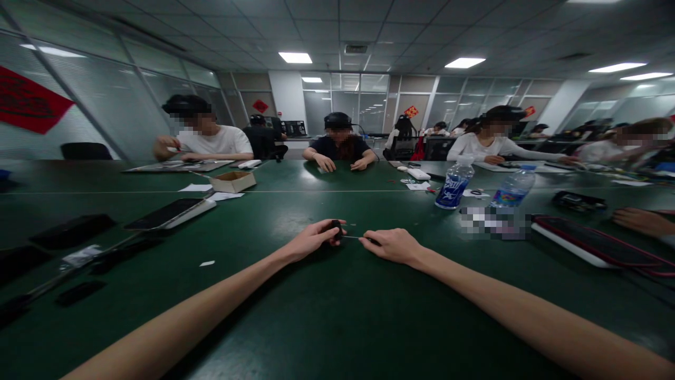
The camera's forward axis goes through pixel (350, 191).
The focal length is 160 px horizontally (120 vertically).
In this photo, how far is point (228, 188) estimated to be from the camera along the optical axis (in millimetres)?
627

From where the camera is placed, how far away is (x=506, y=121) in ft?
3.932

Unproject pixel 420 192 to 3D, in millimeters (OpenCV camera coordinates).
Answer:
(299, 8, 698)

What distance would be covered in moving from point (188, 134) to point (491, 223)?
2050 mm

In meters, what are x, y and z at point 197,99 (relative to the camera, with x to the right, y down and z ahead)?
(-0.885, -0.704, 0.944)

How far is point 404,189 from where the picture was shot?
708 millimetres

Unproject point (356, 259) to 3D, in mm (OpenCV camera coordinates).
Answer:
(13, 182, 329)

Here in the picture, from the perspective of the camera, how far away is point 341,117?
3.404ft

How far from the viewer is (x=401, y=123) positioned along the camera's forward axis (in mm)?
2437

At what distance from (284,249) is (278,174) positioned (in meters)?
0.716

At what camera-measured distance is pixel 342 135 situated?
1129 mm

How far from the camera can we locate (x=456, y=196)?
517 millimetres

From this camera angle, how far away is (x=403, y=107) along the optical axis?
5.718 metres

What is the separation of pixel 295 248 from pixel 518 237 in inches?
27.52

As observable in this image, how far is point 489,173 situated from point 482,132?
0.538m

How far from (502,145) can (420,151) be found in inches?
43.27

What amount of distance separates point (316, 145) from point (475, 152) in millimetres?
1302

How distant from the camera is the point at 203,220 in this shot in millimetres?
492
